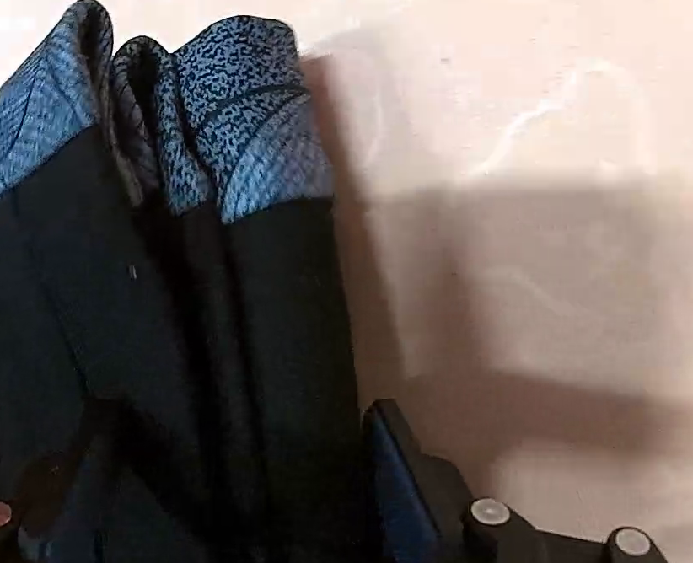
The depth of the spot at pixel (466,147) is 14.3 centimetres.
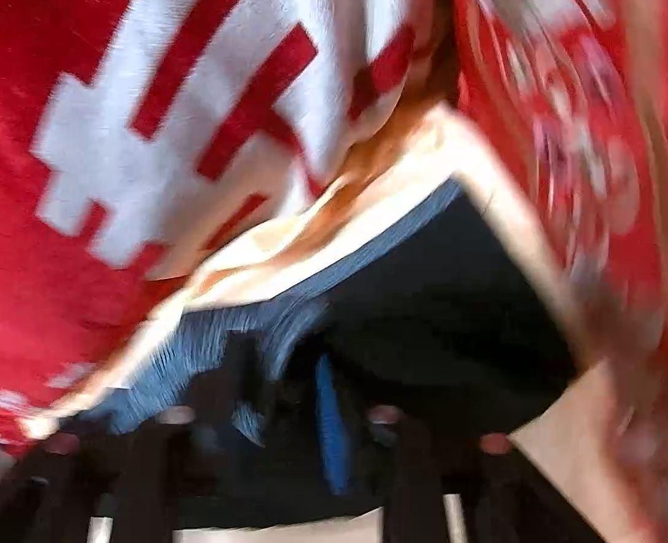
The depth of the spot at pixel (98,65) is 12.2 centimetres.
